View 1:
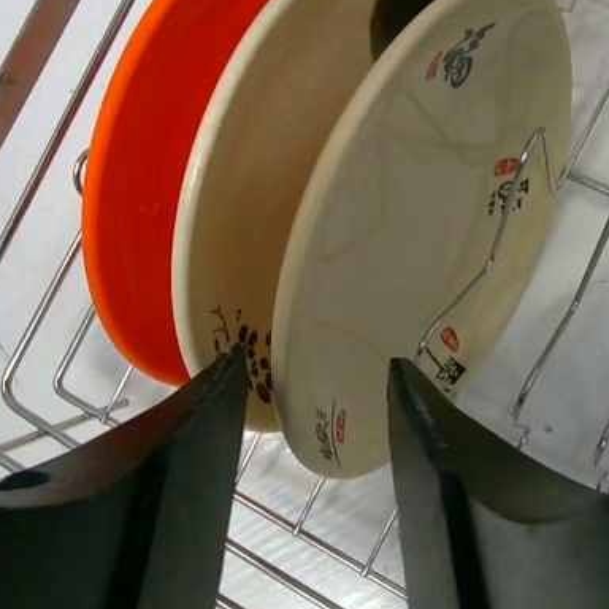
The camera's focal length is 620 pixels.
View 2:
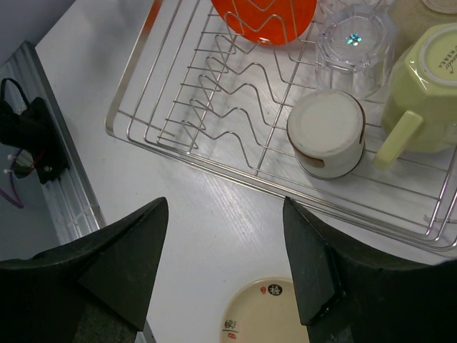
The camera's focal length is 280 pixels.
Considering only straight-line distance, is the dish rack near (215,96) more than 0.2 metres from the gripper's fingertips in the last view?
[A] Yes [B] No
A
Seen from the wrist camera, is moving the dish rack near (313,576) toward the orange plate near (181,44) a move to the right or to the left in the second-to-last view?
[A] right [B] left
B
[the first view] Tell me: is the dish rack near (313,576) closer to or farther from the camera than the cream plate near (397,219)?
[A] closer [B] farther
B
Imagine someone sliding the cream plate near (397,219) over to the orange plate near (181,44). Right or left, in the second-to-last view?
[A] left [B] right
A
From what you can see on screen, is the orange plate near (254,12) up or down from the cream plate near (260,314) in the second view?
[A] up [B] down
A
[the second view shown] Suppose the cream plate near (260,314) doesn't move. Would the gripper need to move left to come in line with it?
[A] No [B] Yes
A
